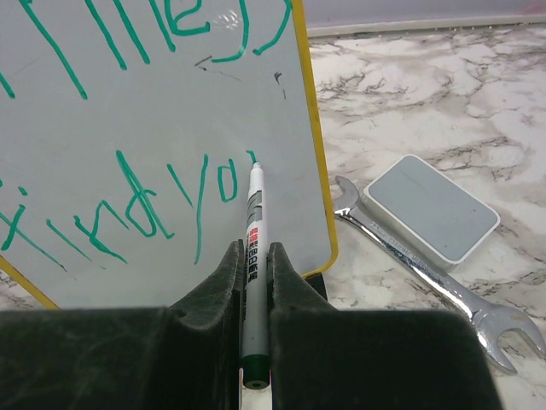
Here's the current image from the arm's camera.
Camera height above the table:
0.29m.
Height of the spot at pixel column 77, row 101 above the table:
0.19m.
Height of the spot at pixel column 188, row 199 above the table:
0.12m.
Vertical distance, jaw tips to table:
0.16m.
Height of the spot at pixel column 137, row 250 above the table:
0.10m.
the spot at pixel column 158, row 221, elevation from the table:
0.11m.
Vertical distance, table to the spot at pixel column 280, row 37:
0.19m.
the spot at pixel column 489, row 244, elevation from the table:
0.00m.
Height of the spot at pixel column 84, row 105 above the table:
0.19m.
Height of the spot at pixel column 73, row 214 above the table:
0.13m.
